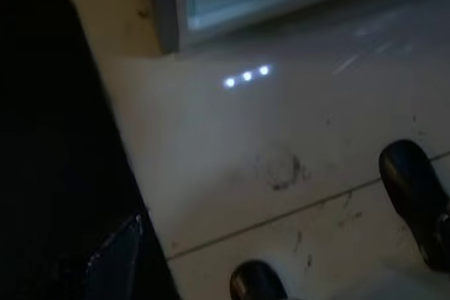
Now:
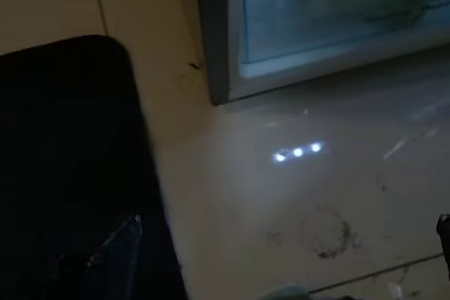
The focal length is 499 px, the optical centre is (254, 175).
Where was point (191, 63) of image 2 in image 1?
[138, 12]
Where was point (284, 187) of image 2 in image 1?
[238, 128]
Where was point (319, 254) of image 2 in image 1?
[273, 187]
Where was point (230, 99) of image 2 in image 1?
[181, 48]
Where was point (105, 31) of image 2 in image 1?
out of view
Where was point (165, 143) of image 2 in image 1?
[120, 94]
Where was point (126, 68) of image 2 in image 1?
[73, 20]
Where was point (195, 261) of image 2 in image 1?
[161, 202]
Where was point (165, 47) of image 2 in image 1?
out of view
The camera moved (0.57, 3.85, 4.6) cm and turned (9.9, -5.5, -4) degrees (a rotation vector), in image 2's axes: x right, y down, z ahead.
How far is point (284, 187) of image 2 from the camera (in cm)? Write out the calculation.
Match in image 1: (238, 128)
Lens distortion: small
With the camera's turn undone = (238, 128) rotated by (-9.9, 5.5, 4) degrees = (286, 215)
Shift in y = 215 - 187 = 28 px
Pixels from centre = 215 - 175 = 40 px
Depth = (focal length × move down - pixels from centre × move ahead) / shift = (499 × 3.85 - 40 × 4.6) / 28 = (1921.15 - 184) / 28 = 1737.15 / 28 = 62.0 cm
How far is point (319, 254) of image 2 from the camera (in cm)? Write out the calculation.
Match in image 1: (273, 187)
Lens distortion: small
With the camera's turn undone = (273, 187) rotated by (-9.9, 5.5, 4) degrees = (318, 278)
Shift in y = 278 - 254 = 24 px
Pixels from centre = 278 - 175 = 103 px
Depth = (focal length × move down - pixels from centre × move ahead) / shift = (499 × 3.85 - 103 × 4.6) / 24 = (1921.15 - 473.8) / 24 = 1447.35 / 24 = 60.3 cm
